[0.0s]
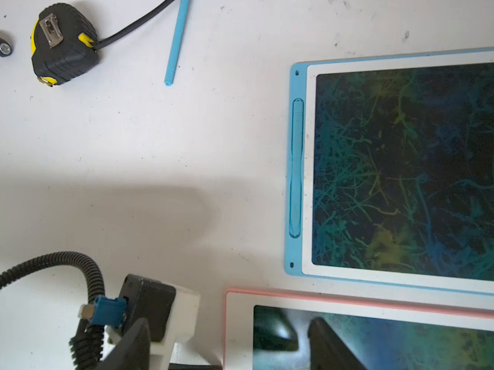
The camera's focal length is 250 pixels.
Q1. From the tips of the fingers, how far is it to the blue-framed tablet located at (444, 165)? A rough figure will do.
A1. From the fingertips, the distance to the blue-framed tablet located at (444, 165) comes to 0.23 m.

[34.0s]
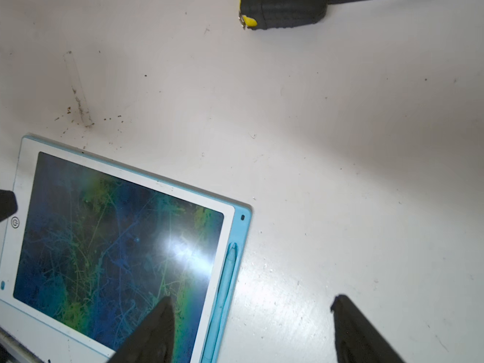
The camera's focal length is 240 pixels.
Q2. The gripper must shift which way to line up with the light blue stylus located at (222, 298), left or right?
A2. To reach the light blue stylus located at (222, 298), the hand has to go left.

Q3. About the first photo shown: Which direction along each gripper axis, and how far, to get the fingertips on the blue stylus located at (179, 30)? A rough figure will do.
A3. The displacement from the fingertips to the blue stylus located at (179, 30) in the end-effector frame is 0.05 m left, 0.11 m up and 0.26 m forward.

